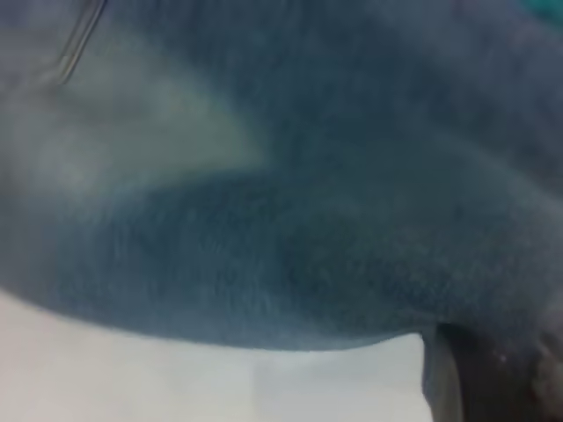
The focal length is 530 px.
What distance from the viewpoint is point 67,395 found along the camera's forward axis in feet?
0.882

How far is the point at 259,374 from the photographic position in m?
0.270

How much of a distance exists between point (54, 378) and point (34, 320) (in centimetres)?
3.1

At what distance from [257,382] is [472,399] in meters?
0.192

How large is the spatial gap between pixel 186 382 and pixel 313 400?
64 millimetres

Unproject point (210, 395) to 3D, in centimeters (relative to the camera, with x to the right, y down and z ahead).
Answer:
(-3.3, 9.0, 26.8)

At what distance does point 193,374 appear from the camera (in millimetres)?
269

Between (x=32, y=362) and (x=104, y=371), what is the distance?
0.119ft

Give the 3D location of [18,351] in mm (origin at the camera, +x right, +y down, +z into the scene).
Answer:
(-130, 68, 272)

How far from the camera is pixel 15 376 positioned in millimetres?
271

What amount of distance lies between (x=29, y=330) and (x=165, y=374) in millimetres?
73

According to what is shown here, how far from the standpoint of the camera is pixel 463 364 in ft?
0.333

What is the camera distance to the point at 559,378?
104mm

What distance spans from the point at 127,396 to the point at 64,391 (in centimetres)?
3.2

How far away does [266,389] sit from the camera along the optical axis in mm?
269

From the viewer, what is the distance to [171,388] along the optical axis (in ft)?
0.881

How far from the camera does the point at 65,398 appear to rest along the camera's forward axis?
0.269 m

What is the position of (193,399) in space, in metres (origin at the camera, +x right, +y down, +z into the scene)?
(-0.041, 0.092, 0.268)
